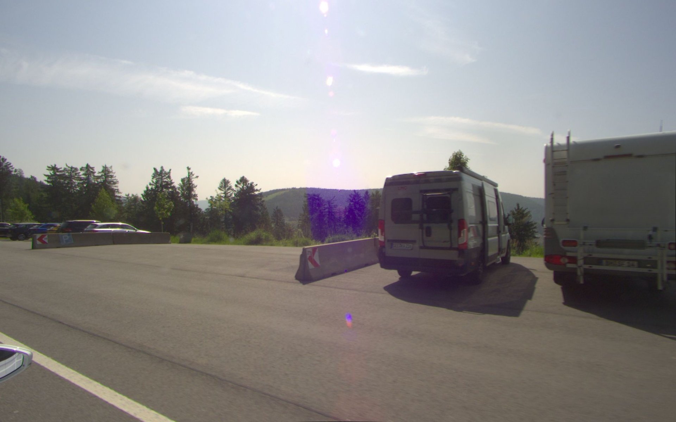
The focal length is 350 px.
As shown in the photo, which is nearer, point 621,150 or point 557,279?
point 621,150

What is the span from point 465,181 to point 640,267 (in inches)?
125

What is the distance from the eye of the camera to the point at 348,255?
34.3 ft

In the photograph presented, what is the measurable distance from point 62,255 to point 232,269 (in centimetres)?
980

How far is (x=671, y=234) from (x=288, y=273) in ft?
26.6

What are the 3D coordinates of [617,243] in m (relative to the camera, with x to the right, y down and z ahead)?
(4.64, 0.42, 5.75)

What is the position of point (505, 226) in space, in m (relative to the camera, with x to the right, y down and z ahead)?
(5.14, 0.27, 10.66)

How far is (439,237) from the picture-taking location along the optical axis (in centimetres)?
730

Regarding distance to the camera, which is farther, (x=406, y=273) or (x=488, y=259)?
(x=406, y=273)

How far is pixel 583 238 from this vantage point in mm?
6299

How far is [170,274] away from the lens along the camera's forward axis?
9.60 meters

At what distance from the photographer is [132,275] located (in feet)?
31.3

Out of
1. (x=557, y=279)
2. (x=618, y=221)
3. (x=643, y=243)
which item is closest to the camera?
(x=643, y=243)

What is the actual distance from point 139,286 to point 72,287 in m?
1.57

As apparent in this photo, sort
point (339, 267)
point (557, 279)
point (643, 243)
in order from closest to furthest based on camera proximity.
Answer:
point (643, 243)
point (557, 279)
point (339, 267)

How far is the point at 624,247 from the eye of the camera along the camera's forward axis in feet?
18.7

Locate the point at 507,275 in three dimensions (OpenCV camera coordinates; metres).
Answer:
(4.42, 1.48, 9.06)

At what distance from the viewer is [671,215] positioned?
564 cm

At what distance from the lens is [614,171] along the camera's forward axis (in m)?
6.07

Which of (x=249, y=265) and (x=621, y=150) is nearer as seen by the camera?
(x=621, y=150)

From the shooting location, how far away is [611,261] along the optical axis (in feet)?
19.8

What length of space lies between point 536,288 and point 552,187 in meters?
2.38

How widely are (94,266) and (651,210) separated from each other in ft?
47.6
